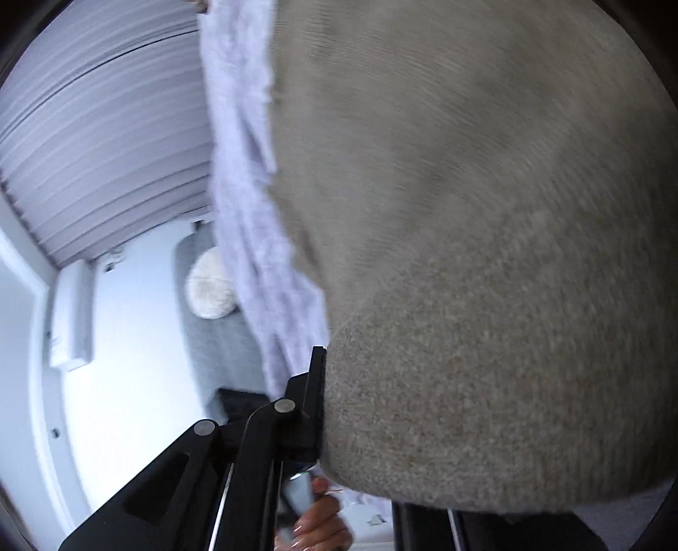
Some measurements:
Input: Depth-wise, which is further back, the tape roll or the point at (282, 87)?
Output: I don't see any tape roll in this image.
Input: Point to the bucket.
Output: I can't find the bucket in this picture.
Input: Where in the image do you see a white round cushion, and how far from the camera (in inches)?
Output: (212, 288), 45.6 in
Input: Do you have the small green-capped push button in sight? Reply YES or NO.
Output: NO
